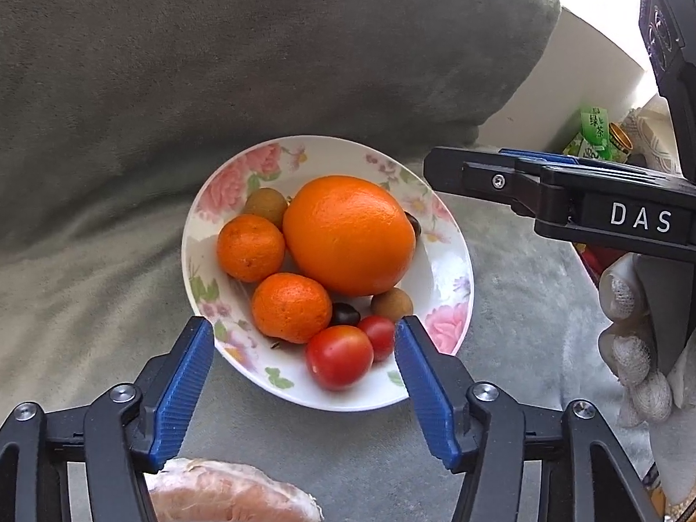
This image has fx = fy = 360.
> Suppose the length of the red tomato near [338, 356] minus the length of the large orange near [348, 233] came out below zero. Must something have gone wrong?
no
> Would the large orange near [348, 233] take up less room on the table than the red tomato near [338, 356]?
no
